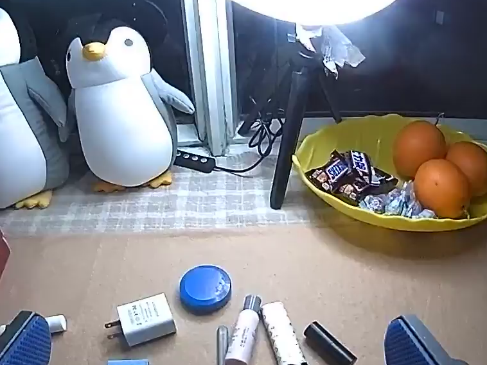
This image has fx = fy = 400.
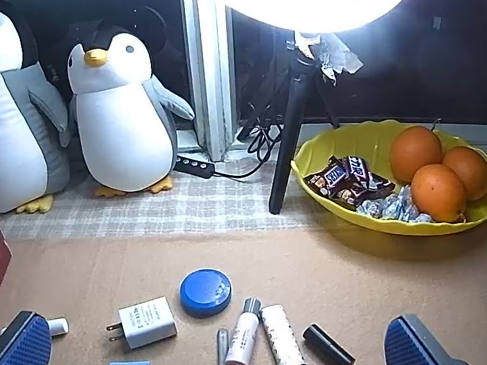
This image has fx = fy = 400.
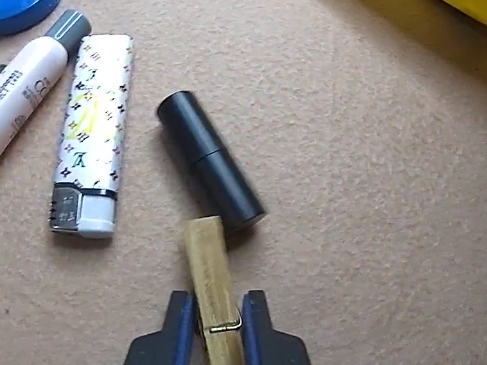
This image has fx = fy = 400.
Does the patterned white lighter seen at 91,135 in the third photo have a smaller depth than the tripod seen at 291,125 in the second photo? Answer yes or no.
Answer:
Yes
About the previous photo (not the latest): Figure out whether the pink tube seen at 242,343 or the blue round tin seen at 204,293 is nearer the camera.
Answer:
The pink tube
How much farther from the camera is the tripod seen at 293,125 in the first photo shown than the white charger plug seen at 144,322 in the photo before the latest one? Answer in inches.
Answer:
3.9 inches
